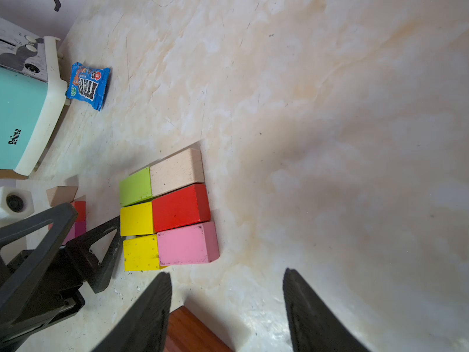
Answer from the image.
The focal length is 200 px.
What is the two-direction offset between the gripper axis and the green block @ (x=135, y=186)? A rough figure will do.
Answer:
0.10 m to the left, 0.03 m down.
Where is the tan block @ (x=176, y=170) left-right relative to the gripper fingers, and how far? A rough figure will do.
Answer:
0.05 m to the left.
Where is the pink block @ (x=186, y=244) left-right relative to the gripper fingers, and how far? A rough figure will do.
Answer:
0.04 m to the left.
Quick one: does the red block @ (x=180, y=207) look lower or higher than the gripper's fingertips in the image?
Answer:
Higher.
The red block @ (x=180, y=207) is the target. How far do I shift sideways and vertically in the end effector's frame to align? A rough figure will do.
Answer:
0.04 m to the left, 0.02 m down.
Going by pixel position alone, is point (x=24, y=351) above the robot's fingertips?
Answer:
No.
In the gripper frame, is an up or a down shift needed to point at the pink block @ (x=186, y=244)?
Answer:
Down.
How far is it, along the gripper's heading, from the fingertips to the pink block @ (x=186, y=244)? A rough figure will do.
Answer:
0.06 m.
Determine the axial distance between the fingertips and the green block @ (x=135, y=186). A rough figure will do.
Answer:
0.13 m.
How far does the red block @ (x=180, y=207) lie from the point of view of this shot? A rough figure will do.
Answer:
0.18 m.
